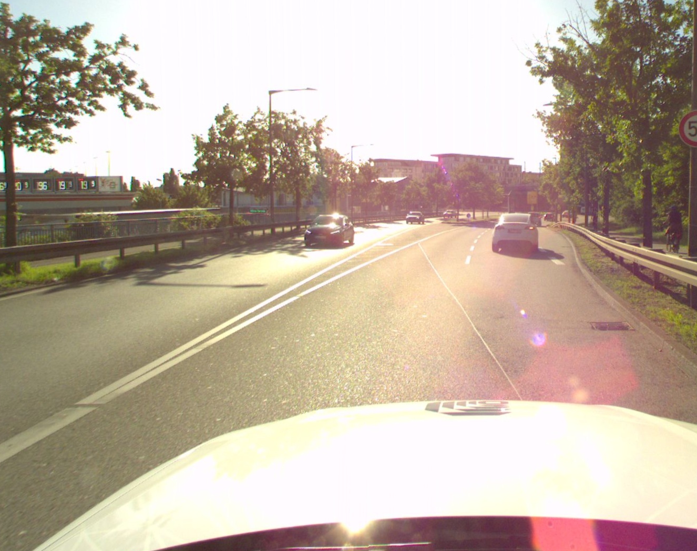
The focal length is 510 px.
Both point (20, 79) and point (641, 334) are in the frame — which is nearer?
point (641, 334)

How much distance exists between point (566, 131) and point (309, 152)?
20637mm

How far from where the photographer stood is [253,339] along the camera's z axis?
683cm

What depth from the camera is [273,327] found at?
24.9ft

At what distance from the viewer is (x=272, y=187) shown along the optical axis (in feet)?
102

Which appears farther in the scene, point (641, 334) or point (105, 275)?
point (105, 275)

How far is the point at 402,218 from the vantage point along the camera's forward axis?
7625 centimetres

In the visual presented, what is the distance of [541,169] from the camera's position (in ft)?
181

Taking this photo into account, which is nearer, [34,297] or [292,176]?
[34,297]

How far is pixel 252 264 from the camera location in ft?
54.3

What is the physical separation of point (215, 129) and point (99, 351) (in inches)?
760

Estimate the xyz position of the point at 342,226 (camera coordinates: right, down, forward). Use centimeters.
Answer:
(-12, -238, 2541)

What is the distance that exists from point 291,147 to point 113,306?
92.3ft

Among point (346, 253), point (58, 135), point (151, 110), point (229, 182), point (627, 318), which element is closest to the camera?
point (627, 318)

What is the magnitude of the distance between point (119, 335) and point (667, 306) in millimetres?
7616

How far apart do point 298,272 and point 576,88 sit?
28.3ft

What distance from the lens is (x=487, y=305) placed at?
859cm

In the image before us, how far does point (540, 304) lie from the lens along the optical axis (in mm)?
8454

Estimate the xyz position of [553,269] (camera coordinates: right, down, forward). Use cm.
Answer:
(588, -11, 1385)

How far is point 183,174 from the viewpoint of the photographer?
79.5ft

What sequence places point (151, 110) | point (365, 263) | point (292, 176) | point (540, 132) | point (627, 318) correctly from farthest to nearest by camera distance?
point (292, 176) > point (540, 132) > point (365, 263) > point (151, 110) > point (627, 318)

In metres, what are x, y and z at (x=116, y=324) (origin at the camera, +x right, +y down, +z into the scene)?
(-3.09, 0.60, 8.13)

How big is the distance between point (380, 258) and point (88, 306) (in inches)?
387
